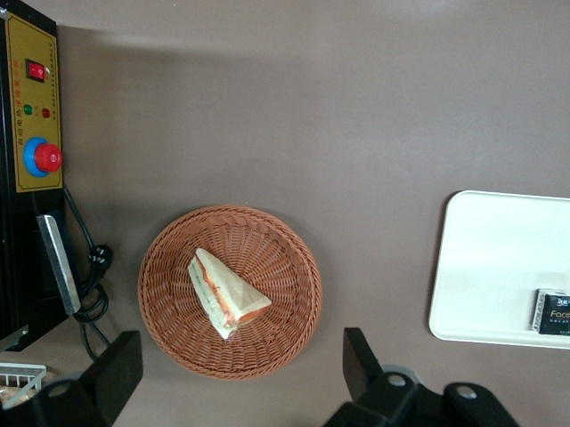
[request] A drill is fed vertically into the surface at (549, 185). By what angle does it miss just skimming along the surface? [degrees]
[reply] 90
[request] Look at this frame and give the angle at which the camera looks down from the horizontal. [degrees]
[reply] 82
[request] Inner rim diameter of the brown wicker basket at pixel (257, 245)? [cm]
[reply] 27.3
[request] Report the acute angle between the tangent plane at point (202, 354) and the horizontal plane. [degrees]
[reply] 49
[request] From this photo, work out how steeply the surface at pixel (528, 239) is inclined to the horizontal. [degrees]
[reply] 0
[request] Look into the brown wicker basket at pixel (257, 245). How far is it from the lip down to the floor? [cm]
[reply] 3.9
